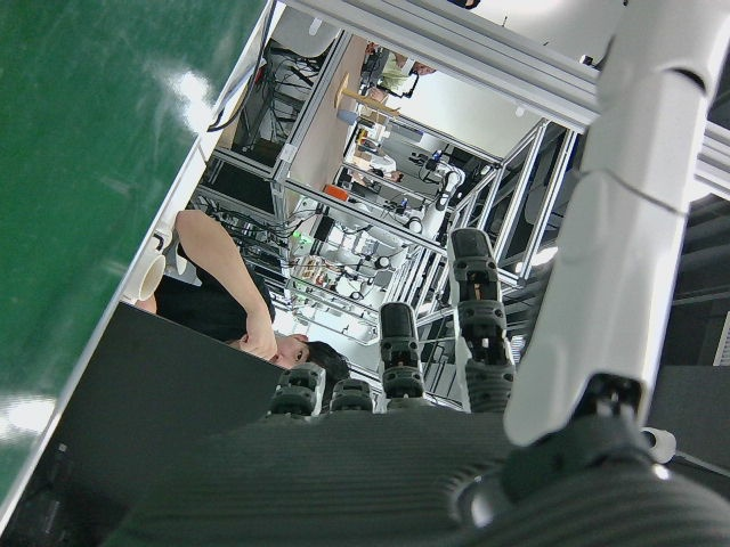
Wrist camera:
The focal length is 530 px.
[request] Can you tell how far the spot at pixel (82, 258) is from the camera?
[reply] 21.7 centimeters.
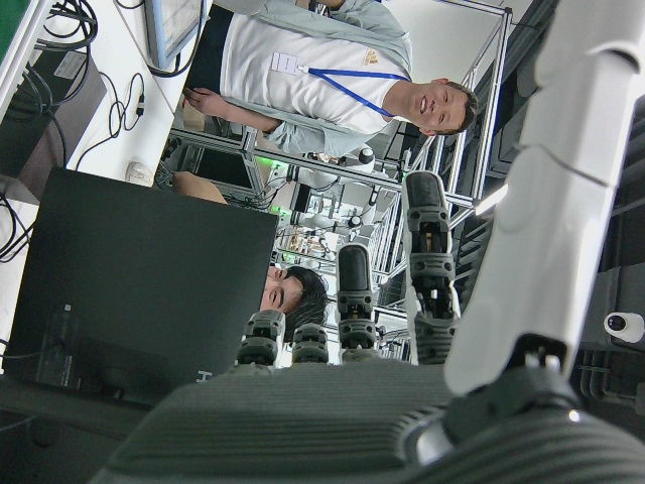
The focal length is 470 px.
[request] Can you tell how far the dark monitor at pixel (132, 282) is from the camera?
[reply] 61.2 centimeters.
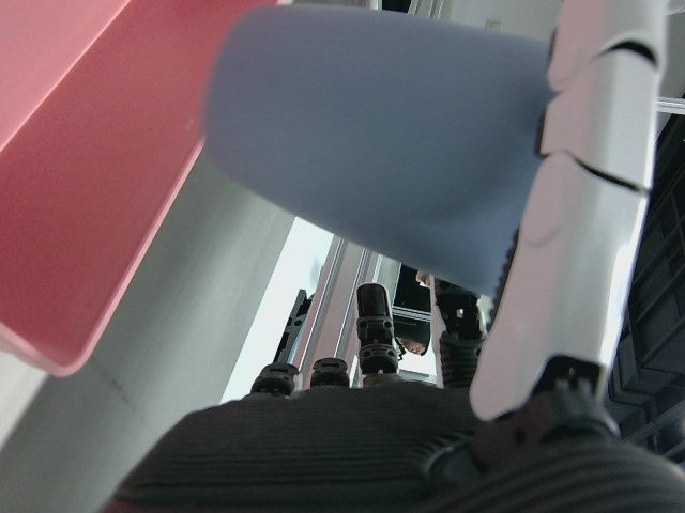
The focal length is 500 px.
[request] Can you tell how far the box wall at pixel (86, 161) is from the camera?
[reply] 31.9 centimeters.
